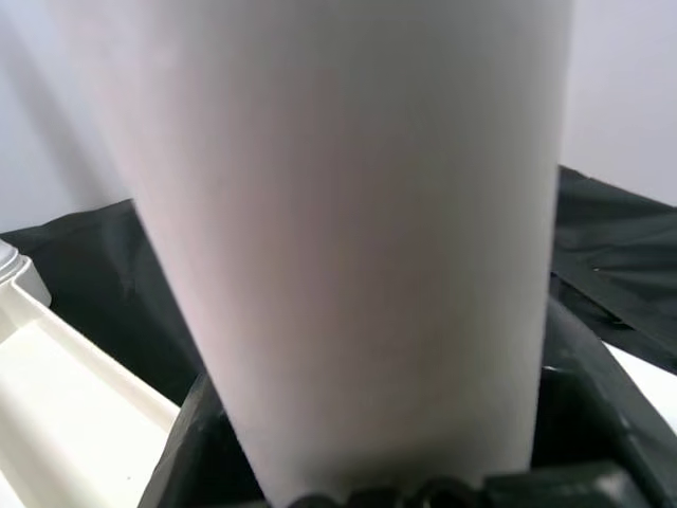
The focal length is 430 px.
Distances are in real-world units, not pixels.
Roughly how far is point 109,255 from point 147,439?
20.0 cm

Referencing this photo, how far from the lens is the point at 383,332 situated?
5.5cm

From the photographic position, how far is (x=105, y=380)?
9.12 inches

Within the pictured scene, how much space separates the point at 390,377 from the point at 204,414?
2.9 cm

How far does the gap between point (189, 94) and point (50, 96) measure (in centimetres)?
46.7

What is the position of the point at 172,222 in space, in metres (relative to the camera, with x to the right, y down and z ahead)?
(-0.021, -0.003, 0.053)

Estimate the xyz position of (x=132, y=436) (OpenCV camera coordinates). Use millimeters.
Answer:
(-99, 89, 204)

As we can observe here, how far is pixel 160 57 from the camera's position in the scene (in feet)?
0.141

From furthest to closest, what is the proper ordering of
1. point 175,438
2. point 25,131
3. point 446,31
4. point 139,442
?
point 25,131, point 139,442, point 175,438, point 446,31

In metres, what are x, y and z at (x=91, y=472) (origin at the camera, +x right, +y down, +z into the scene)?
(-0.111, 0.099, 0.190)

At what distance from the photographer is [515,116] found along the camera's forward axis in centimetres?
5.0

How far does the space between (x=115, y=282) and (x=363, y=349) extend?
0.310m

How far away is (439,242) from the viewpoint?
5.1 centimetres

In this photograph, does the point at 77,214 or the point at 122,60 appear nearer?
the point at 122,60

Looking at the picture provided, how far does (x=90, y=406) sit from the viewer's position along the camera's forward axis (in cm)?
21.9

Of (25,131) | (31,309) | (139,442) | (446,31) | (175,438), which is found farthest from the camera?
(25,131)

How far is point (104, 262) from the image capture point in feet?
1.121

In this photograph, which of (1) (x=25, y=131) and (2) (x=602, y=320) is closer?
(2) (x=602, y=320)

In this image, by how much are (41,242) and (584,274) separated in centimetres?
45.1

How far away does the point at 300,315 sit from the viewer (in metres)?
0.053

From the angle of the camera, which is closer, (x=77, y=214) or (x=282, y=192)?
(x=282, y=192)

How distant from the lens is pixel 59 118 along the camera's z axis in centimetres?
41.7
